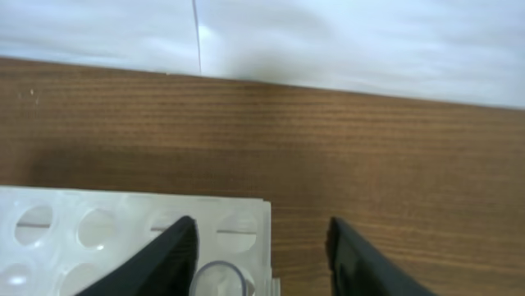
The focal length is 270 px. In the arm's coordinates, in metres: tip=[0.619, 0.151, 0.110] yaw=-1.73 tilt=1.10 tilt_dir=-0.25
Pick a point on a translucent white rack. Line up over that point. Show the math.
Translucent white rack: at (74, 231)
Spot straight below the gripper: (256, 243)
Gap right in the image ≈ -0.080 m
Gap up in the image ≈ 0.000 m
Image right, in the arm's axes = (cos(yaw), sin(yaw)) = (cos(-1.73), sin(-1.73)) = (-0.159, -0.987)
Image up, in the arm's axes = (-sin(yaw), cos(yaw)) = (0.987, -0.159)
Move = gap right × image right + gap up × image up = -0.080 × (-0.159, -0.987) + 0.000 × (0.987, -0.159) = (0.013, 0.079) m
Goal = tip + move = (0.619, 0.151) + (0.013, 0.079) = (0.632, 0.230) m
Distance to move = √(0.013² + 0.079²) = 0.080 m
Lined up to begin with (within 0.02 m)? 0.080 ≥ 0.02, so no
